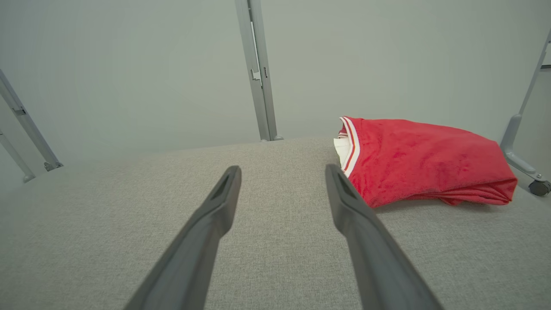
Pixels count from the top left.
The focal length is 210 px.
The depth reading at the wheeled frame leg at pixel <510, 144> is 0.800 meters.
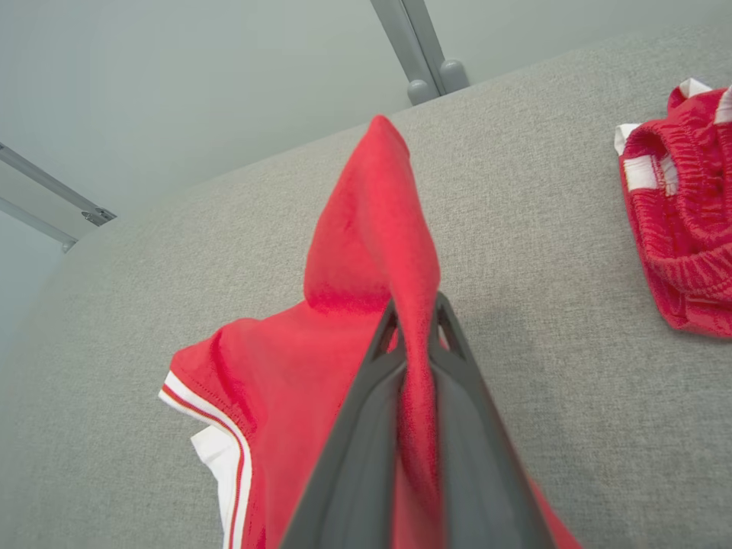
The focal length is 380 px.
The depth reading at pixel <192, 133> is 0.787 meters.
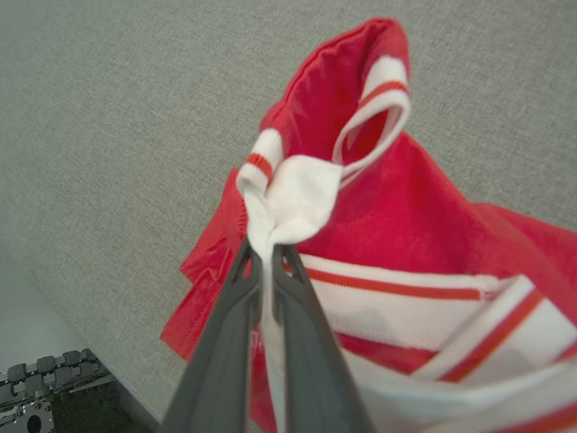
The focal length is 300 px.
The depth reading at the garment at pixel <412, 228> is 0.141 meters.
